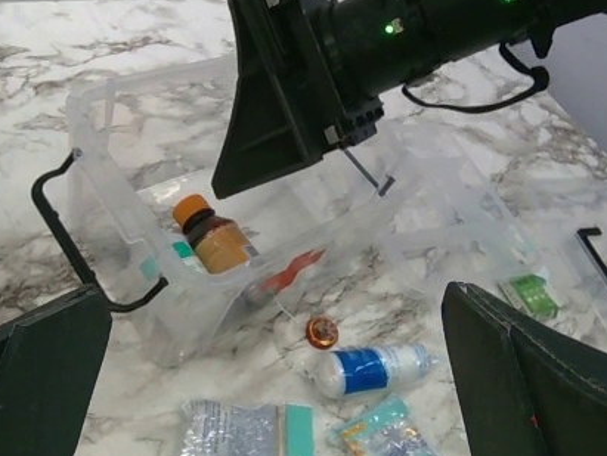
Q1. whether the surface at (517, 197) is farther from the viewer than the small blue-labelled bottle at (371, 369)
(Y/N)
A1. Y.

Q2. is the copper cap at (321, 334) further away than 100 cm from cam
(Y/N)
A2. N.

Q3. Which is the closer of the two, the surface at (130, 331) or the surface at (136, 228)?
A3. surface at (136, 228)

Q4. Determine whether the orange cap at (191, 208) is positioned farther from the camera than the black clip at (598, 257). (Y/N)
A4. N.

